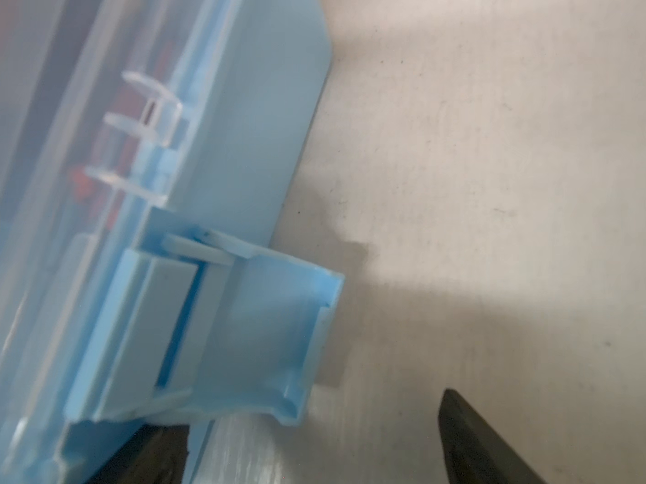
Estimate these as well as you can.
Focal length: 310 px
Depth of the spot at pixel <338, 187> from the viewer, in centimetres? -> 13.1
What depth would a depth sensor at the camera report for the spot at pixel <414, 348>, in centimetres? -> 11.1
Which of these two is further from the camera: the spot at pixel <424, 111>, the spot at pixel <591, 387>? -> spot at pixel <424, 111>
What's the distance to the spot at pixel <379, 300> from the camera position, in centimetres? -> 11.7
